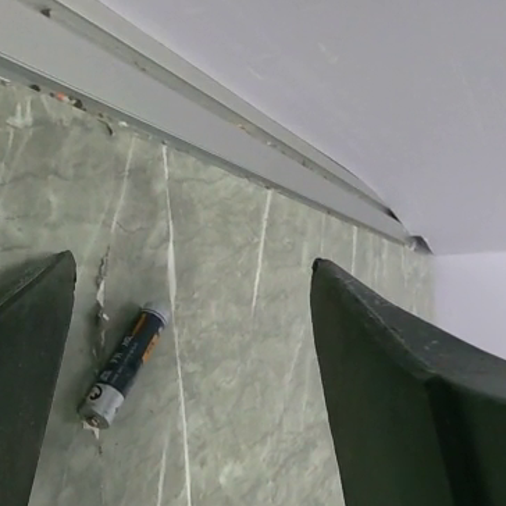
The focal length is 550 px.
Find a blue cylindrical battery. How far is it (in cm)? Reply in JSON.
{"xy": [107, 394], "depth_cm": 15.8}
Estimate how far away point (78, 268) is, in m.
0.161
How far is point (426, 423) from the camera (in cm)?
6.9
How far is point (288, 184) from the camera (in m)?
0.316
